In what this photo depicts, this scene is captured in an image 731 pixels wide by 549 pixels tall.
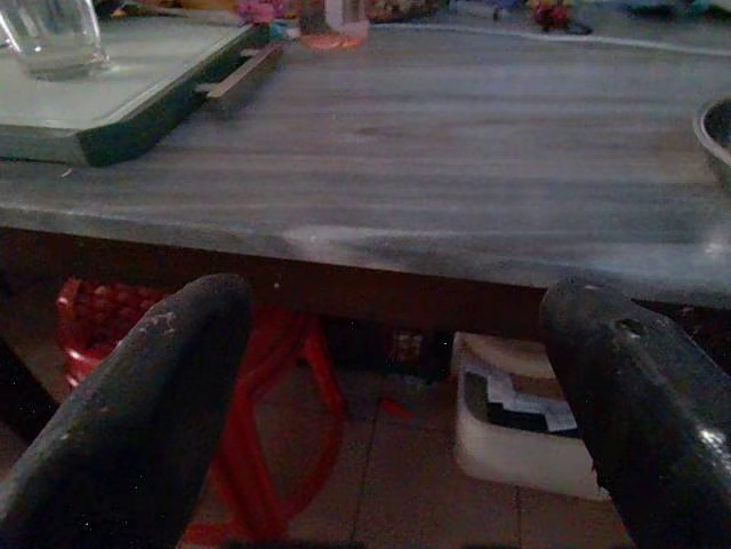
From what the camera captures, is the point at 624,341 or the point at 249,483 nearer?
the point at 624,341

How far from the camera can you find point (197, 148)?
0.902 feet

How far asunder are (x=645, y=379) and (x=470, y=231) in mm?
148

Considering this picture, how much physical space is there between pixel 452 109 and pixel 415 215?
5.18 inches

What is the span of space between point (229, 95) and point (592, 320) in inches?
11.90

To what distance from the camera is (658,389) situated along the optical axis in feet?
0.21

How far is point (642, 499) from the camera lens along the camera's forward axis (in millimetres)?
67

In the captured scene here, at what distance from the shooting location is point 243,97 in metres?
0.33

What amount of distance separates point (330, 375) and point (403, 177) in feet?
1.97

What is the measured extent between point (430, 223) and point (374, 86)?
7.09 inches

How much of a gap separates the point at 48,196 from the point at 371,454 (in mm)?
756

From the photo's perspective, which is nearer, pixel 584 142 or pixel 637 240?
pixel 637 240

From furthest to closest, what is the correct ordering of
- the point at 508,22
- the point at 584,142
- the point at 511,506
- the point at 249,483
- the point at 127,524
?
the point at 511,506
the point at 249,483
the point at 508,22
the point at 584,142
the point at 127,524

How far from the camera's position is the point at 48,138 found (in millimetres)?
253

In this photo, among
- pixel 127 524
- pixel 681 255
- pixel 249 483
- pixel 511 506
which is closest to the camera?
pixel 127 524

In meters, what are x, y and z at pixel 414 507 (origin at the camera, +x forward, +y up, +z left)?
(0.803, -0.405, -0.077)

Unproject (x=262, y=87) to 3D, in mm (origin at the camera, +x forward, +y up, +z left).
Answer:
(346, 140, 80)

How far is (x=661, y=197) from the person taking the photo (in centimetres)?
22.9

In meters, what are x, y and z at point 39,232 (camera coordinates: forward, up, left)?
(0.238, 0.021, 0.171)

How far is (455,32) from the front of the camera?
0.45 m

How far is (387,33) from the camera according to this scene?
44.7 centimetres

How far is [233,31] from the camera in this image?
0.39 m

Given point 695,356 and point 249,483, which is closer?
point 695,356
